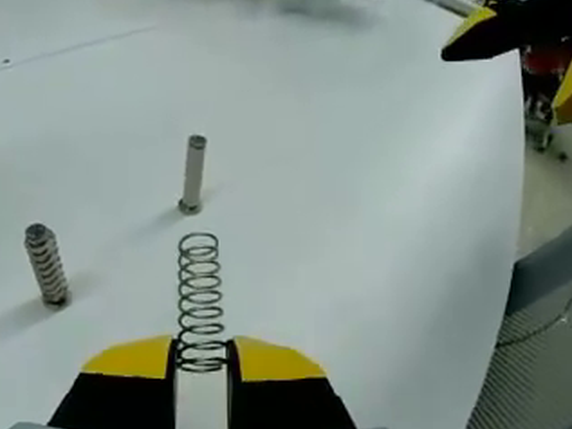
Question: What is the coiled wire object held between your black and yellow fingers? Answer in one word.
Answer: Spring

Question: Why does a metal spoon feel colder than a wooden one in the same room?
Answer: Metal conducts heat away from your hand faster than wood does.

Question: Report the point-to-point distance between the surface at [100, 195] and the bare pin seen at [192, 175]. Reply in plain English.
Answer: A string stretched from the surface at [100, 195] to the bare pin seen at [192, 175] would measure 7.3 cm.

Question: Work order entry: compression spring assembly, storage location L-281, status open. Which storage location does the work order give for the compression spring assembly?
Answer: The storage location is L-281.

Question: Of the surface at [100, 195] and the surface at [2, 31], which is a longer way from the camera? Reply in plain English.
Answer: In terms of distance to the camera, between the surface at [100, 195] and the surface at [2, 31] the larger belongs to the surface at [2, 31].

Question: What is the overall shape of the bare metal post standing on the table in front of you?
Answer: A thin upright cylinder

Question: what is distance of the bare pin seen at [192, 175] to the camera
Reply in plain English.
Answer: The z-distance from the camera to the bare pin seen at [192, 175] is 23.8 cm.

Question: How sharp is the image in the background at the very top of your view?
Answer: Blurry and out of focus

